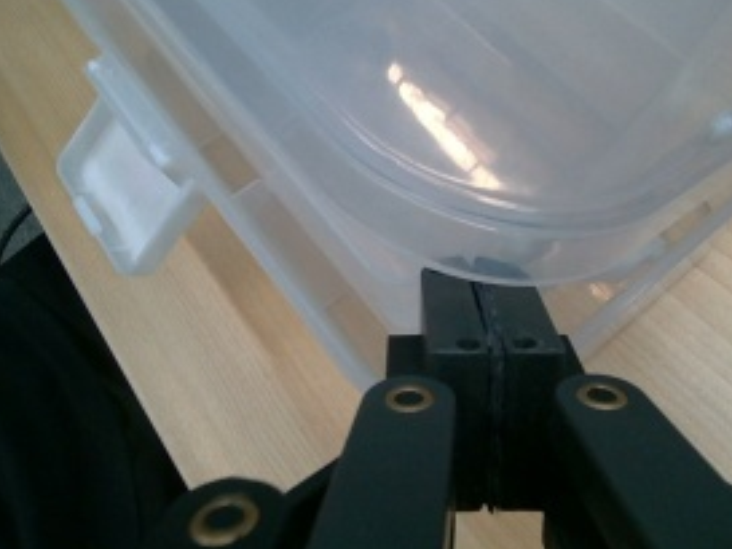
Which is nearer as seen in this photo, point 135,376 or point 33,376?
point 135,376

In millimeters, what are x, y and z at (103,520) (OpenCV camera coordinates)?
(-125, 118, 294)

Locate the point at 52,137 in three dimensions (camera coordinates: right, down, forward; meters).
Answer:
(-0.179, -0.079, 0.350)

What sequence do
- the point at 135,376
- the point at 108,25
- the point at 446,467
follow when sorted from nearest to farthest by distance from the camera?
the point at 446,467 → the point at 108,25 → the point at 135,376

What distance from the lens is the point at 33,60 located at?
1.246ft

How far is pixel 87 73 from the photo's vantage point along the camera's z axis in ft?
0.726

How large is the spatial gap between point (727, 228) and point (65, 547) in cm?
33.1

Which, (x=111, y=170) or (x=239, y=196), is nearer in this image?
(x=239, y=196)

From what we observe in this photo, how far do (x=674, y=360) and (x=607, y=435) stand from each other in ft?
0.670

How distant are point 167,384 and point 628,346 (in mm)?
205

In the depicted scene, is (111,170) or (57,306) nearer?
(111,170)

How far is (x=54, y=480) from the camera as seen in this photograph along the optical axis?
0.286 metres

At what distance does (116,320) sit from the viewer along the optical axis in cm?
29.2

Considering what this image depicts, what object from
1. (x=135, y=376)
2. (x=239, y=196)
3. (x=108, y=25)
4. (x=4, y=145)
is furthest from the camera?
(x=4, y=145)

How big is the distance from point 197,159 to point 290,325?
0.104 metres

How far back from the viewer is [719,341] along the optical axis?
0.234 m

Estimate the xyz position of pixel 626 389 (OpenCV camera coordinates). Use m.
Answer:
(0.032, 0.014, 0.069)

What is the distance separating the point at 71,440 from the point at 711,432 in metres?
0.295

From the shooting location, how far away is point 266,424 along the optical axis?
10.12 inches

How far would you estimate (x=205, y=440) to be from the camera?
0.259m

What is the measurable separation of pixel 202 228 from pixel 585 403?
265 mm

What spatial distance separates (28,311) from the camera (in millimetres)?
352

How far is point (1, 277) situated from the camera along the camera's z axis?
15.10 inches
